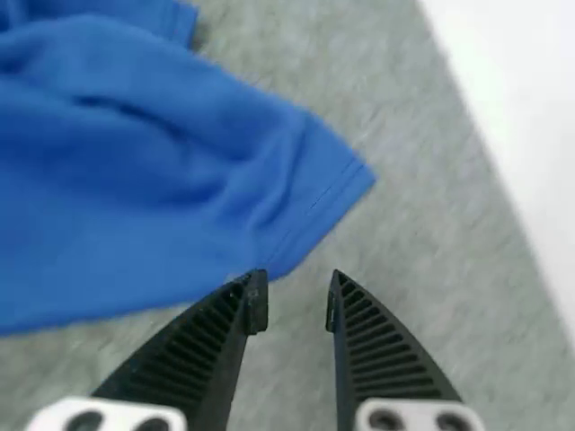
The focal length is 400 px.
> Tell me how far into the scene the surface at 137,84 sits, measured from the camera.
20.7 cm
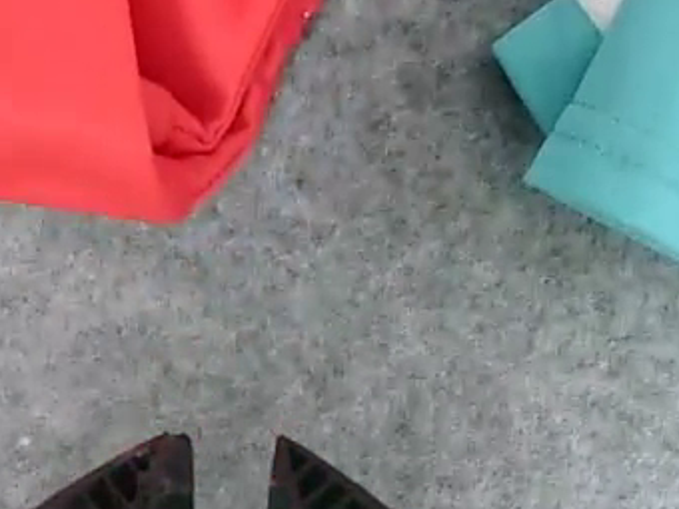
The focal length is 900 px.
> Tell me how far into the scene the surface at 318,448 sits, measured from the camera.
21.3 cm
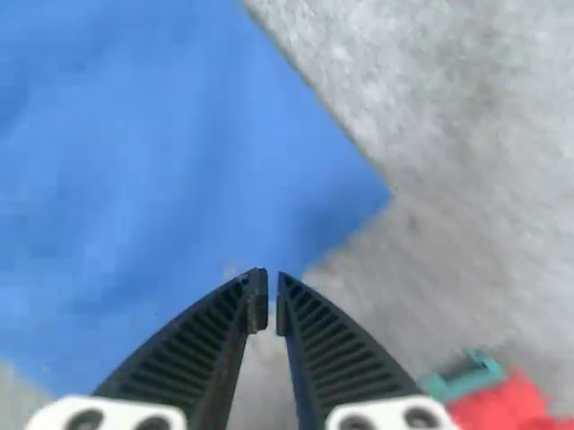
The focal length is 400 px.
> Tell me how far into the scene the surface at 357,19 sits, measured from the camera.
17.8 cm
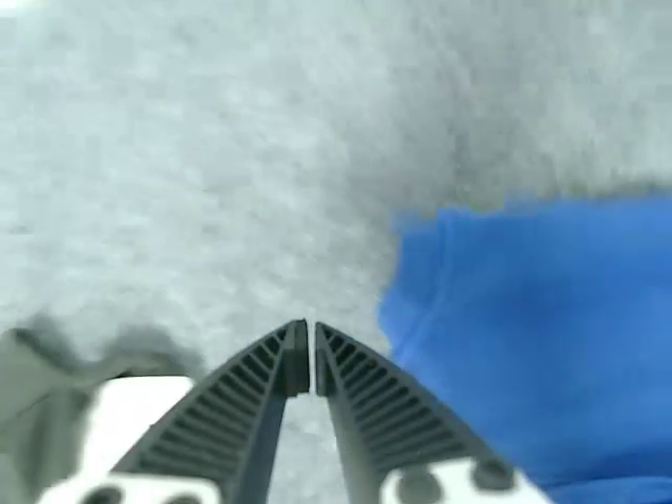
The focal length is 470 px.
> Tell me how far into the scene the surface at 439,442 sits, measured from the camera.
8.4 cm
